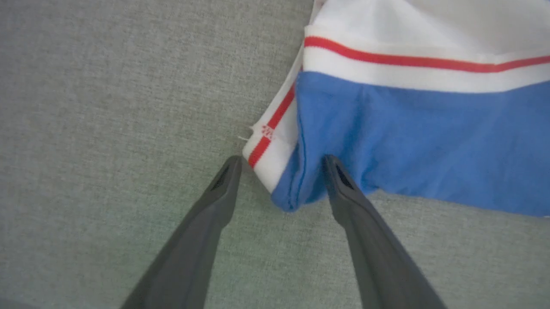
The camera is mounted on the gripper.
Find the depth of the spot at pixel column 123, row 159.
4.0 in.
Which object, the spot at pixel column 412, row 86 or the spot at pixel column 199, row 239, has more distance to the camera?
The spot at pixel column 412, row 86.
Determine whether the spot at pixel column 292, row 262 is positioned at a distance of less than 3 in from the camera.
Nope.
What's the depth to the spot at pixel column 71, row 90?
4.0 in.
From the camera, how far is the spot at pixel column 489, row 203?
4.5 in.
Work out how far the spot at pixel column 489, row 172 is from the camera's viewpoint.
4.4 in.
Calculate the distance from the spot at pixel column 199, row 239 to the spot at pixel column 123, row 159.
2.7 in.
